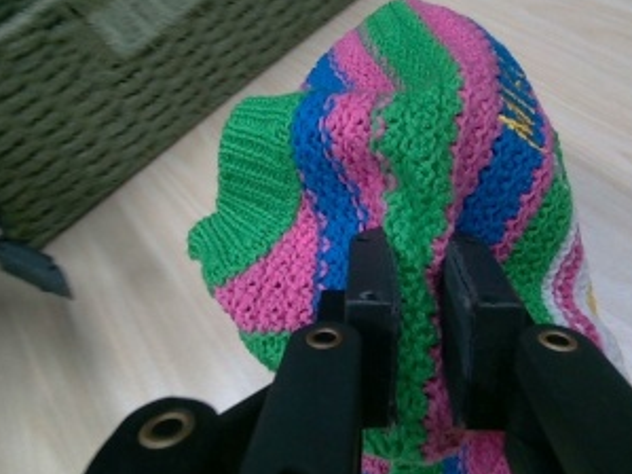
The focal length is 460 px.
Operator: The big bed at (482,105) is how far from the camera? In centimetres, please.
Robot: I'd need a view that shows the big bed, and this one doesn't.
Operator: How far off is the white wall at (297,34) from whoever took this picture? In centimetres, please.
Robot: I don't see a white wall.
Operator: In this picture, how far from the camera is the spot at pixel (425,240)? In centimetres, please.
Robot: Roughly 9.2 cm.
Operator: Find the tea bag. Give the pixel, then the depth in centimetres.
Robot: No tea bag in view, so I can't say.
